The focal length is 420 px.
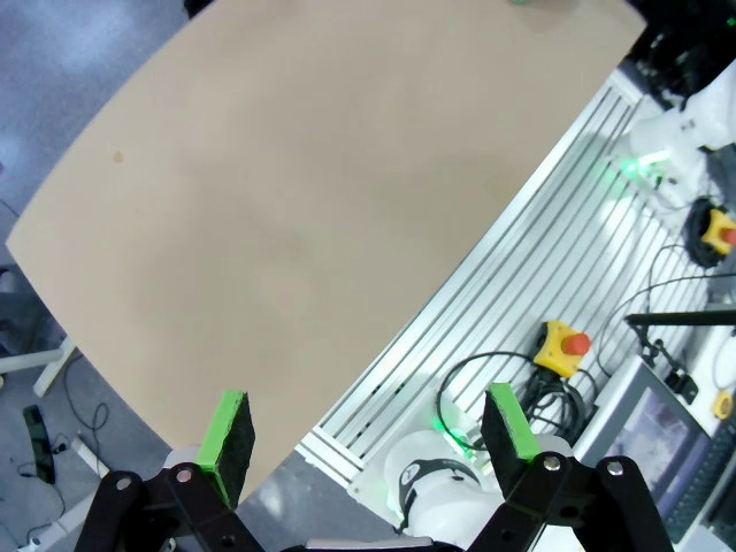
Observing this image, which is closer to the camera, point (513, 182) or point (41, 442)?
point (513, 182)

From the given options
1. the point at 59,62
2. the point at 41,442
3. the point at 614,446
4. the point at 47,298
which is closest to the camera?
the point at 47,298

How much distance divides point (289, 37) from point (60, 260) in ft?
1.672

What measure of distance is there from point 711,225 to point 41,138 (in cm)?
241.6

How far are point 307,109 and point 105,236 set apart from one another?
0.361 m

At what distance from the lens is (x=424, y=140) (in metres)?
0.579

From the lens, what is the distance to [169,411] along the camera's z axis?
53.9cm

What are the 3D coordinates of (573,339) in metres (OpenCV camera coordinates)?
(0.336, 0.090, 0.620)

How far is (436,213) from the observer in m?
0.574

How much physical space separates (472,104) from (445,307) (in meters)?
0.339

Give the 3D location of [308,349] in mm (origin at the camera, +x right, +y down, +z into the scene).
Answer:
(-78, 86, 555)

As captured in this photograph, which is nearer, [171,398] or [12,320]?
[171,398]

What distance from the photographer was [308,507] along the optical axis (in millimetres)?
1377

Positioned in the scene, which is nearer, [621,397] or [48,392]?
[621,397]

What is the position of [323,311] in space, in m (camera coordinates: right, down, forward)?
(-0.058, 0.035, 0.559)

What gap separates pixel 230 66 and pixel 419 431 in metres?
0.675

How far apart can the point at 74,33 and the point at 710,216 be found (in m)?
2.605

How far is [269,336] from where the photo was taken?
0.553 meters

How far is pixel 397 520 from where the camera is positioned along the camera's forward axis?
671 millimetres

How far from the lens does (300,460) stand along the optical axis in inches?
54.63

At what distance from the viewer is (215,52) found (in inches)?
22.40

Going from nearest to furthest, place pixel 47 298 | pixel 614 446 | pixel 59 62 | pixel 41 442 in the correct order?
pixel 47 298 < pixel 614 446 < pixel 41 442 < pixel 59 62

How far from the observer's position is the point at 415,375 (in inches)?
27.57
